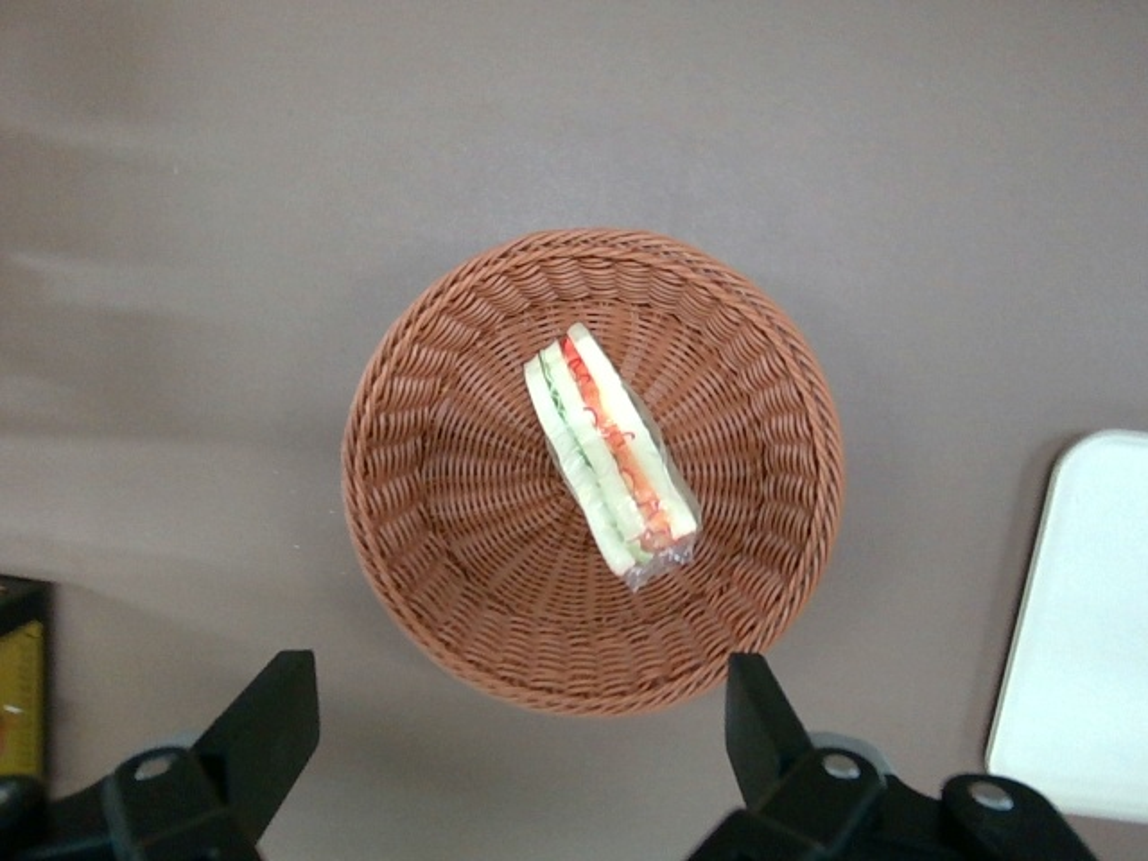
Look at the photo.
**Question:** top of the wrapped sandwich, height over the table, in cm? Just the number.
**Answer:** 13.2

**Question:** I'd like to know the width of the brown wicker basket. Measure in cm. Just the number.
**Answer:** 28.9

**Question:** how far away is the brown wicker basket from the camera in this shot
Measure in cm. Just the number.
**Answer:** 45.8

